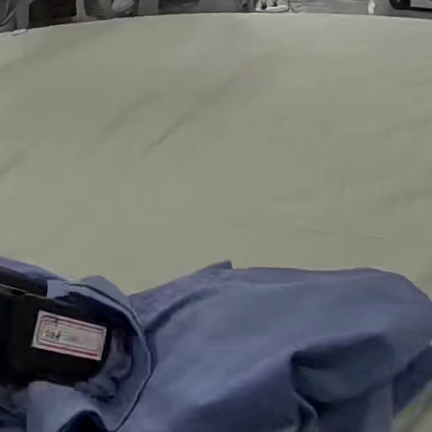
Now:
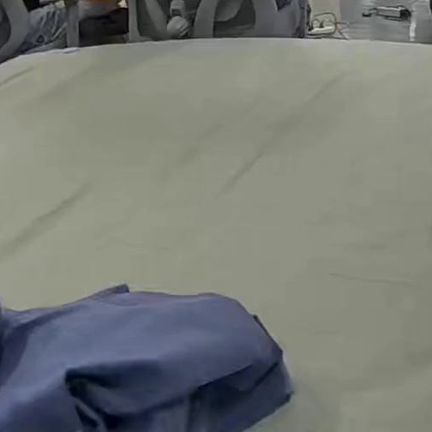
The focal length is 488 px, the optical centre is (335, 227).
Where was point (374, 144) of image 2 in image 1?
[298, 106]
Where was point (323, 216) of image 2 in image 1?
[239, 172]
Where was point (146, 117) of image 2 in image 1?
[84, 91]
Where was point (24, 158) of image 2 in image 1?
out of view
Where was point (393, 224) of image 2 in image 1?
[305, 176]
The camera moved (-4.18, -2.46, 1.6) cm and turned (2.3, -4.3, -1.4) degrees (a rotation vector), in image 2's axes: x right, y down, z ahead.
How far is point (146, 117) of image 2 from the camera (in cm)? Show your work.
In image 1: (84, 91)
Lens distortion: too large to triangulate
Depth by eye ≈ 65.5 cm
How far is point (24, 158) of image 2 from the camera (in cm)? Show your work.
In image 1: out of view, so can't triangulate
Depth by eye ≈ 56.0 cm
